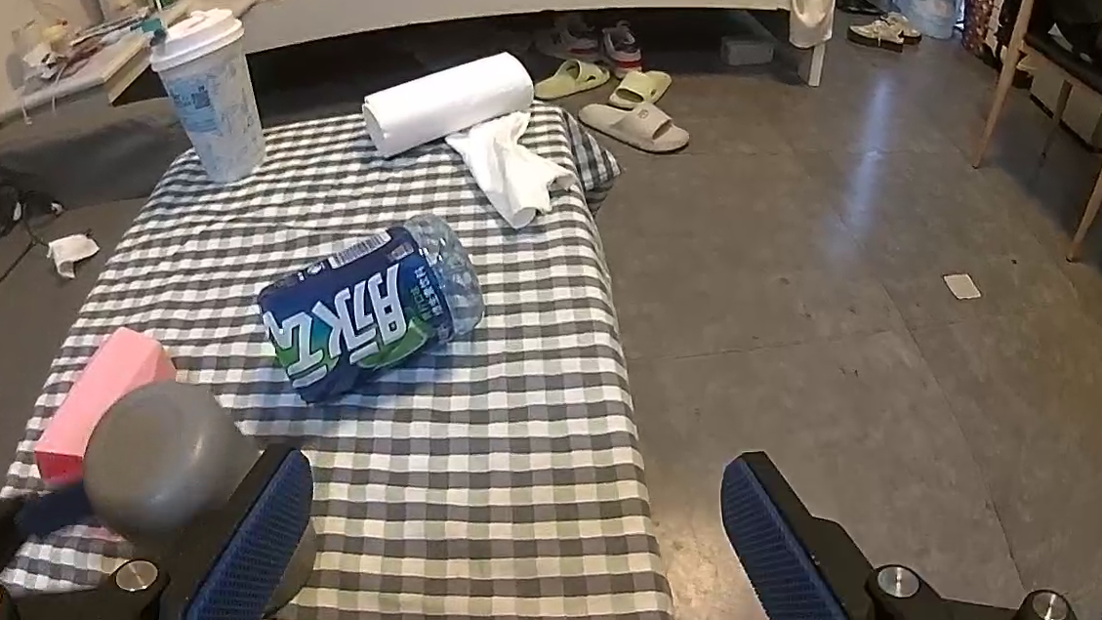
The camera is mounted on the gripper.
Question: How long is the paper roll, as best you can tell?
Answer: 5.7in

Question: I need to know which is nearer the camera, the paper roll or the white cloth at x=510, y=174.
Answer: the white cloth

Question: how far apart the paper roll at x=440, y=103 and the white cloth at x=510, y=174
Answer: 4.6in

